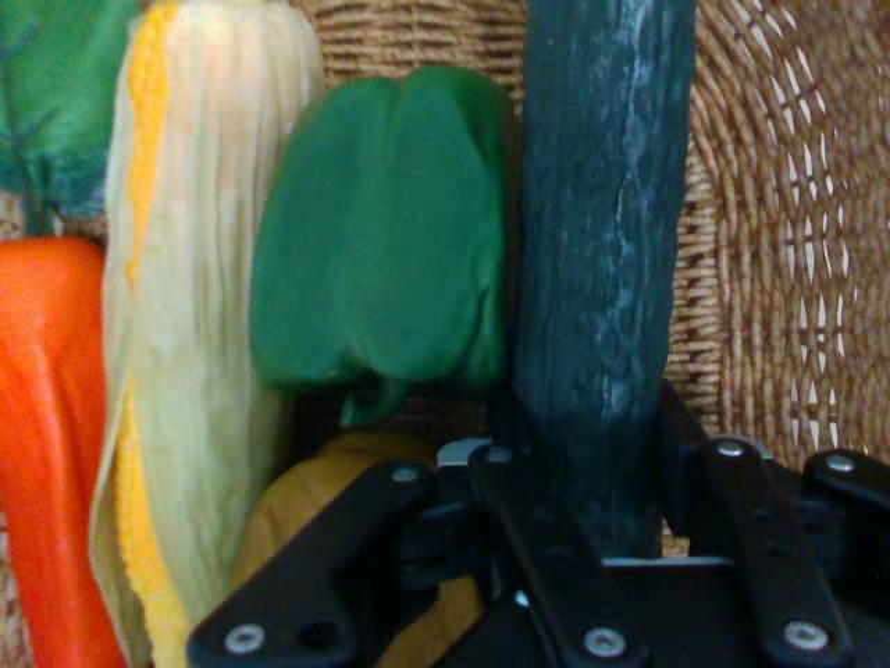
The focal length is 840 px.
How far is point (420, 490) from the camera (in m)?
0.141
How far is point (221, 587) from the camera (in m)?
0.200
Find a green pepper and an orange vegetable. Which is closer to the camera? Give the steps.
Green pepper: pixel (384, 266), depth ≈ 17.8 cm
Orange vegetable: pixel (50, 459), depth ≈ 21.3 cm
Depths: 17.8 < 21.3
Closer to the camera: green pepper
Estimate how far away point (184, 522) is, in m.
0.200
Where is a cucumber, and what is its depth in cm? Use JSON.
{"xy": [605, 277], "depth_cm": 16.3}
